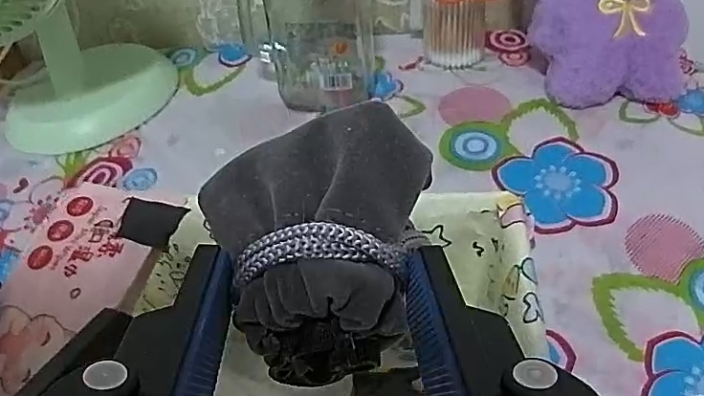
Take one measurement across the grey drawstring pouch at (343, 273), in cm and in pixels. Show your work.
True span ≈ 5.5 cm
Edges: (300, 127), (371, 366)
Span in pixels = √((371 - 300)² + (366 - 127)²) = 249 px
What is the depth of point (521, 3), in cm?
54.1
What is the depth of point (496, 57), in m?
0.502
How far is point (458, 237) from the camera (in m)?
0.219
